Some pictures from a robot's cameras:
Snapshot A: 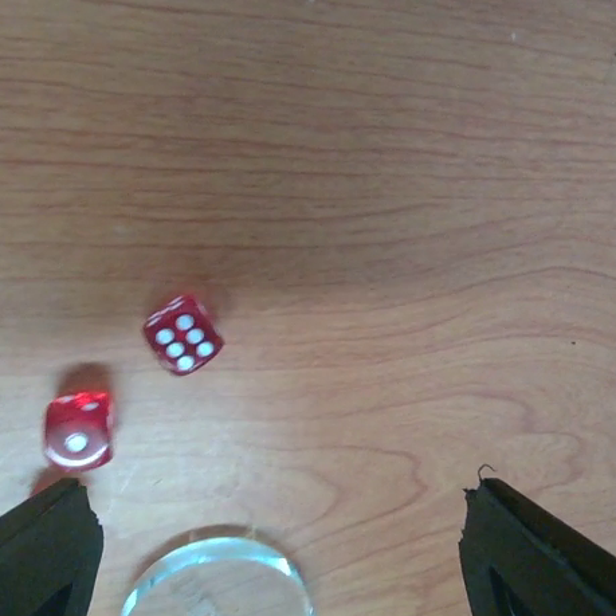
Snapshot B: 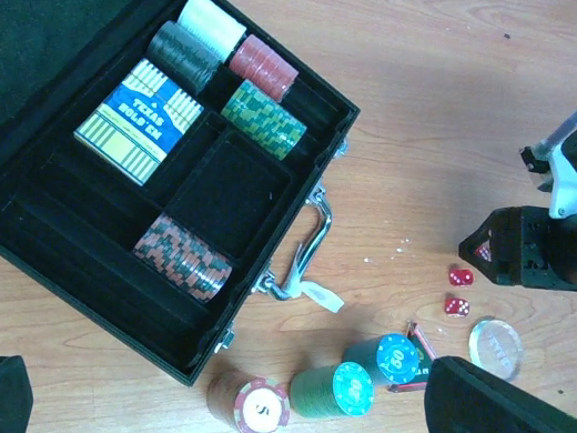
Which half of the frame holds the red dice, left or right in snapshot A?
left
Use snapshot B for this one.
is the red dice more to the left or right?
right
